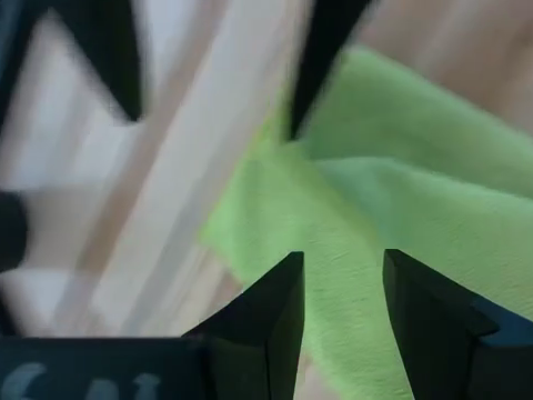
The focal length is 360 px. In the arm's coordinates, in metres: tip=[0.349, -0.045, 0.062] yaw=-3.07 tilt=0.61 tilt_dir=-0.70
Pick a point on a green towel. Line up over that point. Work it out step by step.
Green towel: pixel (410, 176)
Going straight down, the gripper lands at: (398, 251)
Gap right in the image ≈ 0.007 m
Gap up in the image ≈ 0.036 m
Image right, in the arm's axes = (cos(yaw), sin(yaw)) = (cos(-3.07), sin(-3.07)) = (-0.997, -0.072)
Image up, in the arm's axes = (-sin(yaw), cos(yaw)) = (0.072, -0.997)
Move = gap right * image right + gap up * image up = 0.007 * (-0.997, -0.072) + 0.036 * (0.072, -0.997) = (-0.004, -0.036) m
Target = tip + move = (0.349, -0.045) + (-0.004, -0.036) = (0.345, -0.081) m
Length of the move = sqrt((-0.004)^2 + (-0.036)^2) = 0.036 m
Lined up already (within 0.02 m)? 0.036 >= 0.02, so no
